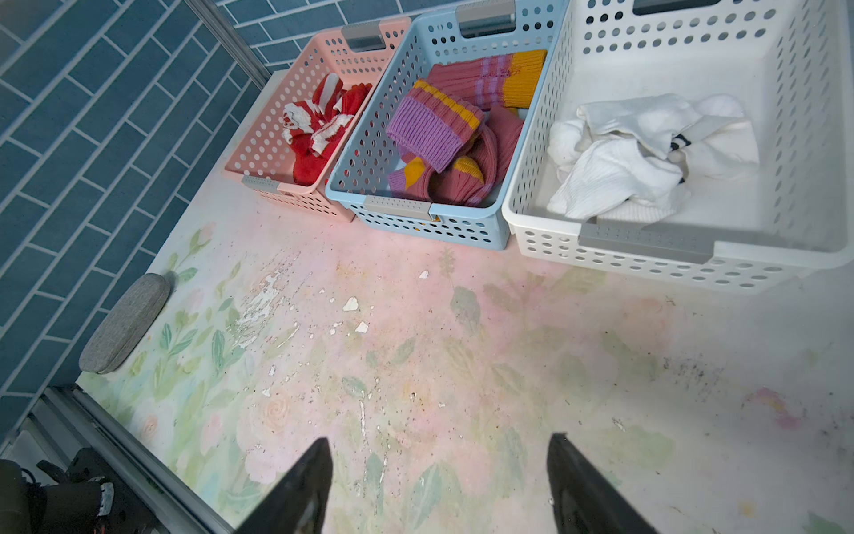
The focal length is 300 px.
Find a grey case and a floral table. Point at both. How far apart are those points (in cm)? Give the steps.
Grey case: pixel (124, 323), depth ≈ 47.6 cm
Floral table: pixel (462, 351), depth ≈ 30.9 cm
Offset across the image ≈ 52.0 cm
Depth offset = 47.6 − 30.9 = 16.7 cm
Distance = √(offset across the image² + depth offset²) = √(52.0² + 16.7²) = 54.6 cm
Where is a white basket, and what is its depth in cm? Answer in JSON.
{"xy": [683, 51], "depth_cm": 34.7}
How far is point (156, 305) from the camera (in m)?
0.49
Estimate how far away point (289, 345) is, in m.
0.39
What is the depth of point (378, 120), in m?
0.40
